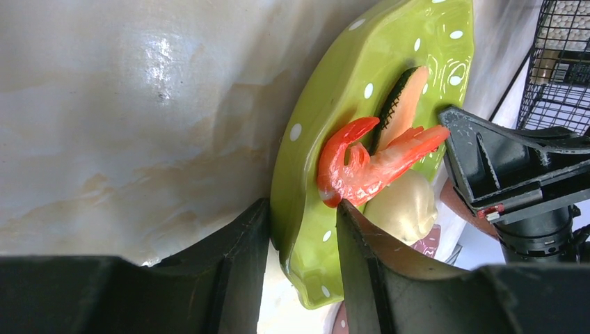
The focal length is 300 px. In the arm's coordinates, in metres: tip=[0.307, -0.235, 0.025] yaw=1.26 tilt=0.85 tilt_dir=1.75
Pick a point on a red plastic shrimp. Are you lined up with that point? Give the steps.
Red plastic shrimp: at (353, 181)
Spot straight below the gripper: (300, 206)
Offset right in the image ≈ 0.019 m
Offset up in the image ≈ 0.013 m
Image right, in the arm's axes = (cos(yaw), sin(yaw)) = (cos(1.26), sin(1.26)) = (0.306, 0.952)
Image up, in the arm's axes = (-sin(yaw), cos(yaw)) = (-0.952, 0.306)
Move = offset right × image right + offset up × image up = 0.019 × (0.306, 0.952) + 0.013 × (-0.952, 0.306) = (-0.007, 0.022) m
Goal = tip + move = (0.307, -0.235) + (-0.007, 0.022) = (0.300, -0.213) m
Length of the move = √((-0.007)² + 0.022²) = 0.023 m
Lined up (within 0.02 m)? 0.023 ≥ 0.02, so no
